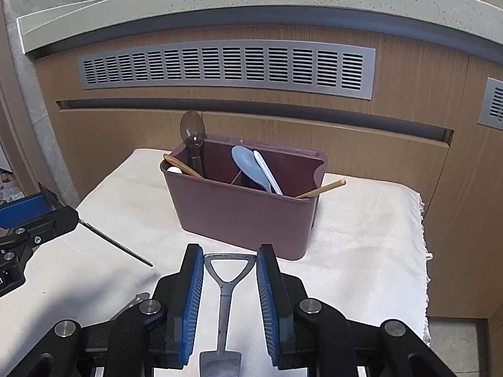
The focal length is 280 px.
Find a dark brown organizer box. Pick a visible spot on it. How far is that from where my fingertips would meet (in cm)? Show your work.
Where the fingertips would meet: at (232, 256), depth: about 12.9 cm
Dark brown organizer box: at (222, 206), depth: about 32.4 cm
Forward = object depth - fingertip depth = 32.4 - 12.9 = 19.5 cm
Right of the fingertips: about -1.0 cm
Down from the fingertips: about -0.5 cm
Straight-line distance = sqrt(forward^2 + right^2 + down^2) = sqrt(19.5^2 + (-1.0)^2 + (-0.5)^2) = 19.5 cm
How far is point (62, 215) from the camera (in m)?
0.172
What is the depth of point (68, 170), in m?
0.790
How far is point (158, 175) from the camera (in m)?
0.510
